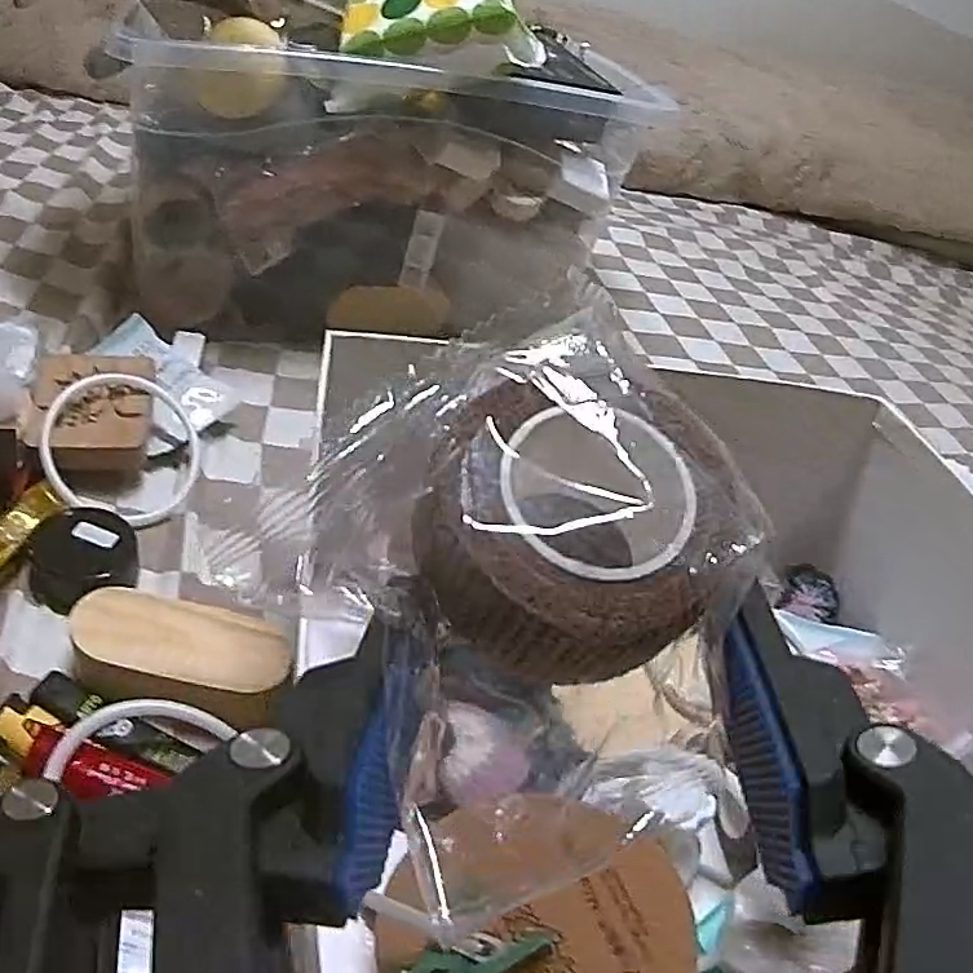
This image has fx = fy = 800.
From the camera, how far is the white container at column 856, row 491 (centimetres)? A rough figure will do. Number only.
38

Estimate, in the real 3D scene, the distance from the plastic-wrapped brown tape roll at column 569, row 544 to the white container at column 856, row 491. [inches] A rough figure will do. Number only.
12

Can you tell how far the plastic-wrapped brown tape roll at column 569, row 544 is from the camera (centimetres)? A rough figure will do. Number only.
10

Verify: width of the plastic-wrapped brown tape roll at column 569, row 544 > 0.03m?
Yes.

